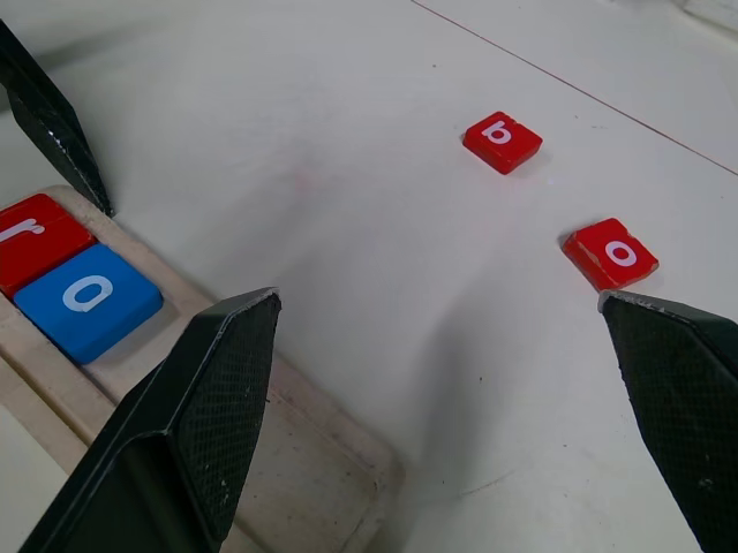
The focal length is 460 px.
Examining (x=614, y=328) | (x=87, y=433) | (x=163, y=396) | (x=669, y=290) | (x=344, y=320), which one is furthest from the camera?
(x=669, y=290)

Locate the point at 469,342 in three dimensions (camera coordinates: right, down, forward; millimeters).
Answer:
(40, 25, 173)

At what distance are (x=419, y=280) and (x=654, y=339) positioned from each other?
0.11m

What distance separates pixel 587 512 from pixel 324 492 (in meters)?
0.09

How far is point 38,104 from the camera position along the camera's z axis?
0.16m

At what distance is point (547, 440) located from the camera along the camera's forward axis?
156 mm

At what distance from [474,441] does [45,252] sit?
157 mm

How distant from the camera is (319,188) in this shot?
0.673 feet

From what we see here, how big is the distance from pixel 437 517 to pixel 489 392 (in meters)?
0.05

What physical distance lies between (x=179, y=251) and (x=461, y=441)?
0.403 feet

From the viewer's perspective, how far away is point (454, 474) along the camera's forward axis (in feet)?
0.47

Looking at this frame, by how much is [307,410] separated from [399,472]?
3.4 cm

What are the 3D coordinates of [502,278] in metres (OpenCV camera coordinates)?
(0.059, 0.001, 0.195)

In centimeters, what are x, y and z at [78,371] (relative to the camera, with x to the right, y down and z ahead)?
(-8.6, 2.9, 13.6)

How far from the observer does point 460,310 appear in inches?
7.10

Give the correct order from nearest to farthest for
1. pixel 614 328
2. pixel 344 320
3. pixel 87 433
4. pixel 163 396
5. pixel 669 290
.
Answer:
1. pixel 163 396
2. pixel 614 328
3. pixel 87 433
4. pixel 344 320
5. pixel 669 290

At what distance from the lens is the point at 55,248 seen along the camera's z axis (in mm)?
153

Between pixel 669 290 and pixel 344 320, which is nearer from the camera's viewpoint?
pixel 344 320

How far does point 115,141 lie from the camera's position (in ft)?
0.65

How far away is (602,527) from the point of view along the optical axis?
0.465 feet

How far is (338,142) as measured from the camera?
8.87 inches

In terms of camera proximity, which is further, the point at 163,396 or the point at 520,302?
the point at 520,302

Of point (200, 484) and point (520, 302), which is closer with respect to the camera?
point (200, 484)
